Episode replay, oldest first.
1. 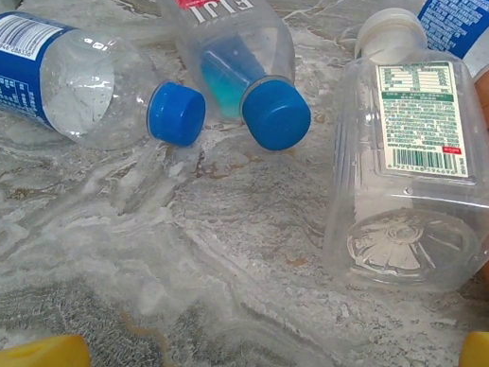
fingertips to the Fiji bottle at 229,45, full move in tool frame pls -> Approximately 2.3 centimeters left, 6.9 centimeters up and 15.2 centimeters forward.
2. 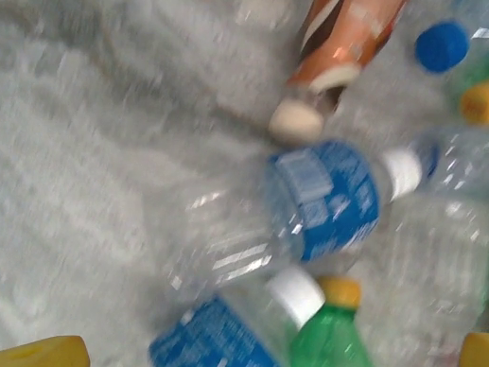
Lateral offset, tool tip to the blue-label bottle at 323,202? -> Best guess: 2.7 centimeters right.
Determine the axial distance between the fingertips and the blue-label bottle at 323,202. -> About 10.7 centimeters.
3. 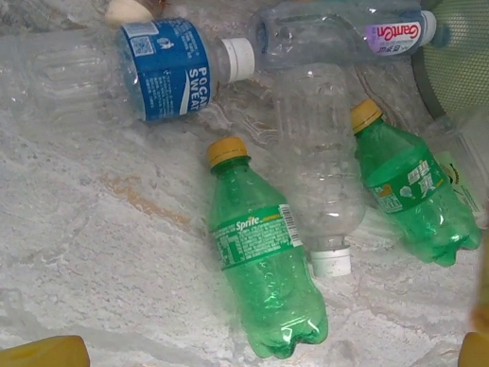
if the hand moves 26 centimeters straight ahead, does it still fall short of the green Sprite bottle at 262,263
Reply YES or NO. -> NO
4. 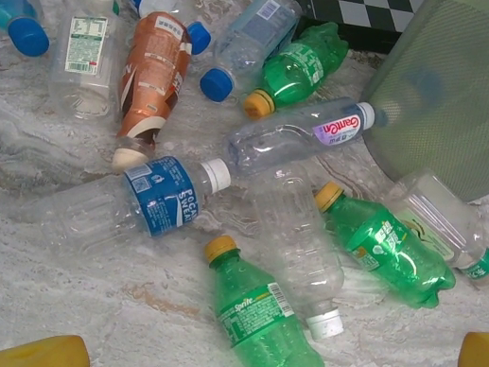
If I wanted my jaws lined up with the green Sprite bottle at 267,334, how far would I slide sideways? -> 0.3 centimeters left or so.
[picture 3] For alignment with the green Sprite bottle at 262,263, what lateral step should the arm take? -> Close to 0.6 centimeters left.
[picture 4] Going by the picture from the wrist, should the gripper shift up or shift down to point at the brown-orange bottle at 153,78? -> Go up to aim at the brown-orange bottle at 153,78.
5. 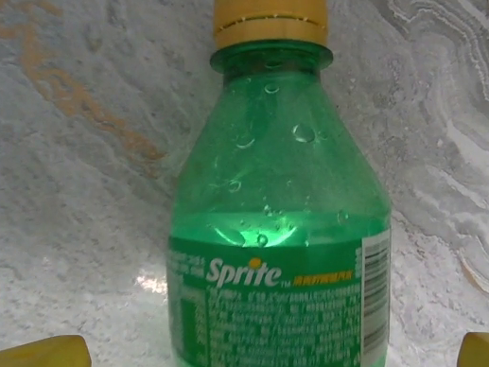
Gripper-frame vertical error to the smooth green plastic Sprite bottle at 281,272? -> Jog 2.9 centimeters up.
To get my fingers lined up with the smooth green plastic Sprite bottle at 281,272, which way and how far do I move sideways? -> Best guess: 0.2 centimeters right.
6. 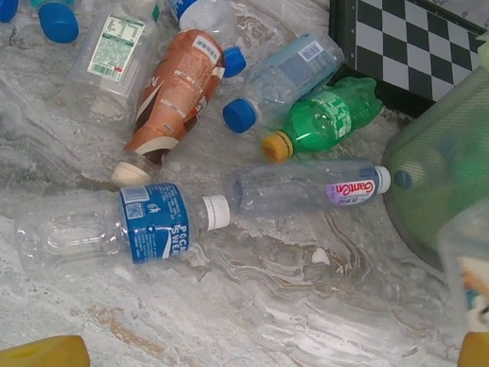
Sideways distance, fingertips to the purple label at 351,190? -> Should be 8.2 centimeters right.
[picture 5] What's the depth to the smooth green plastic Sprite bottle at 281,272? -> Its depth is about 7.5 centimeters.
